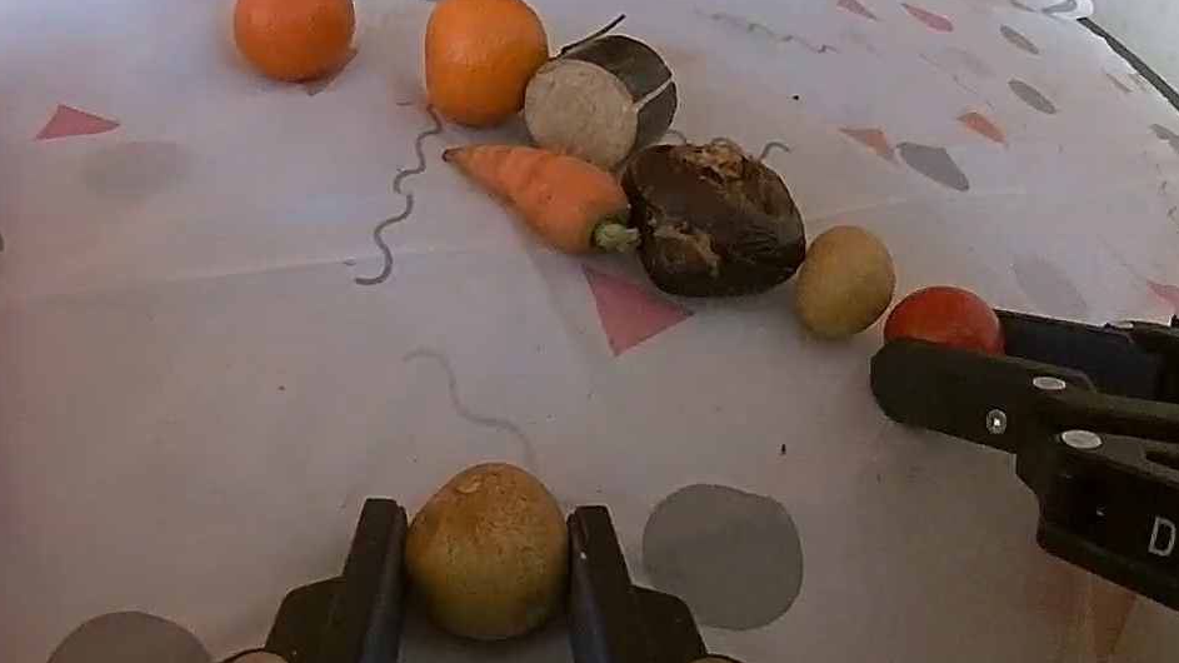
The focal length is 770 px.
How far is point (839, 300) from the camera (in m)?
0.160
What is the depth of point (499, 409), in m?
0.145
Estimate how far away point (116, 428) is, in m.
0.131
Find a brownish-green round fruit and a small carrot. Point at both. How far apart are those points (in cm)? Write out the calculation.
Brownish-green round fruit: at (489, 539), depth ≈ 10.4 cm
Small carrot: at (573, 202), depth ≈ 17.1 cm
Offset across the image ≈ 6.1 cm
Depth offset = 17.1 - 10.4 = 6.7 cm
Total distance = √(offset across the image² + depth offset²) = √(6.1² + 6.7²) = 9.1 cm
